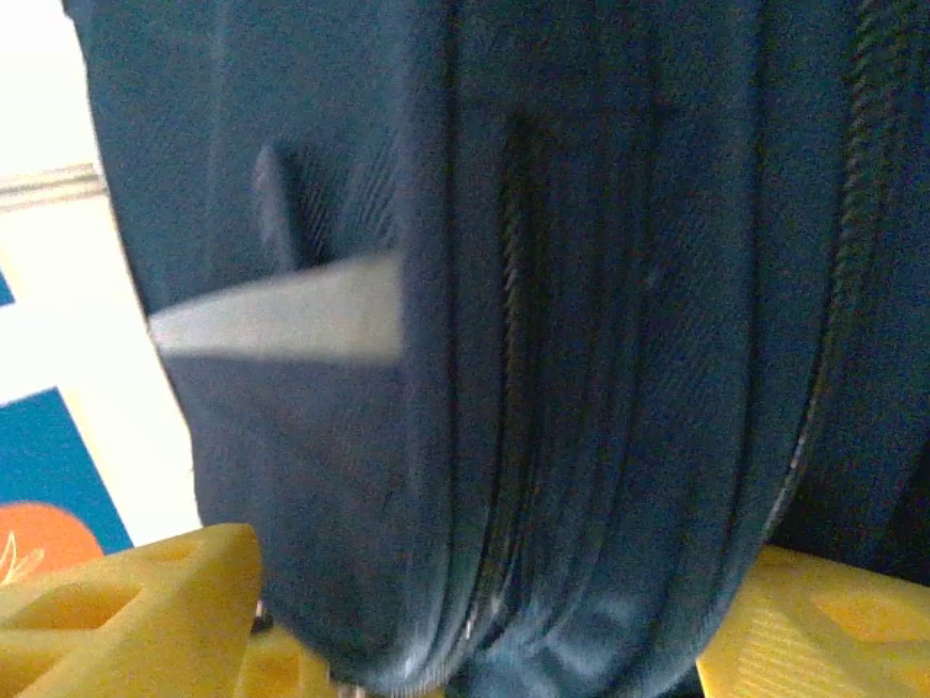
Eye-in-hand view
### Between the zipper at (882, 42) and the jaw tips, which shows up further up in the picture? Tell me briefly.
The zipper at (882, 42) is further up in the picture.

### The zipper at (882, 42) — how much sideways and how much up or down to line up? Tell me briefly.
Just 4.1 cm to the right and 7.4 cm up.

